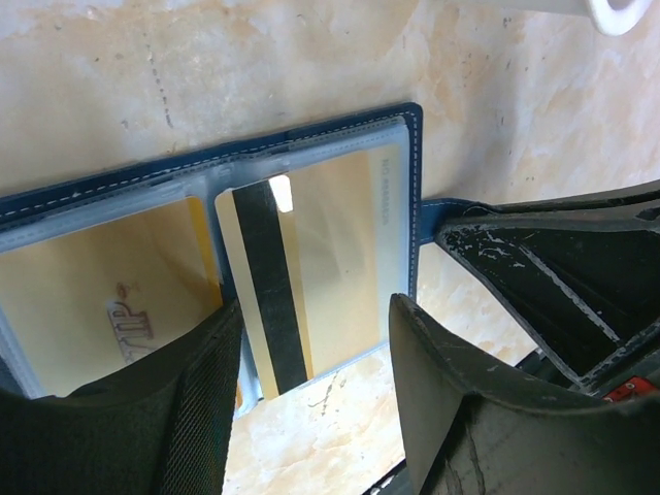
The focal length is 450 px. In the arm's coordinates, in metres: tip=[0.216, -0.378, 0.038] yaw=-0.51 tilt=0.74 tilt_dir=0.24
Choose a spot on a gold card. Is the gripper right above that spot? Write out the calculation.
Gold card: pixel (106, 289)
Going straight down, the gripper lands at: (289, 283)
Error right in the picture ≈ -0.059 m
Error up in the picture ≈ 0.014 m
Picture right, in the arm's axes = (cos(yaw), sin(yaw)) = (cos(-0.51), sin(-0.51)) = (0.873, -0.488)
Picture up, in the arm's axes = (-sin(yaw), cos(yaw)) = (0.488, 0.873)
Move = error right · picture right + error up · picture up = -0.059 · (0.873, -0.488) + 0.014 · (0.488, 0.873) = (-0.045, 0.041) m
Target = tip + move = (0.216, -0.378) + (-0.045, 0.041) = (0.171, -0.337) m
Length of the move = √((-0.045)² + 0.041²) = 0.061 m
Lined up (within 0.02 m)? 0.061 ≥ 0.02, so no
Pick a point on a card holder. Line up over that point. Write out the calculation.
Card holder: pixel (33, 267)
Going straight down, the gripper lands at: (289, 283)
Error right in the picture ≈ -0.076 m
Error up in the picture ≈ 0.025 m
Picture right, in the arm's axes = (cos(yaw), sin(yaw)) = (cos(-0.51), sin(-0.51)) = (0.873, -0.488)
Picture up, in the arm's axes = (-sin(yaw), cos(yaw)) = (0.488, 0.873)
Move = error right · picture right + error up · picture up = -0.076 · (0.873, -0.488) + 0.025 · (0.488, 0.873) = (-0.054, 0.059) m
Target = tip + move = (0.216, -0.378) + (-0.054, 0.059) = (0.162, -0.319) m
Length of the move = √((-0.054)² + 0.059²) = 0.080 m
Lined up already (within 0.02 m)? 0.080 ≥ 0.02, so no
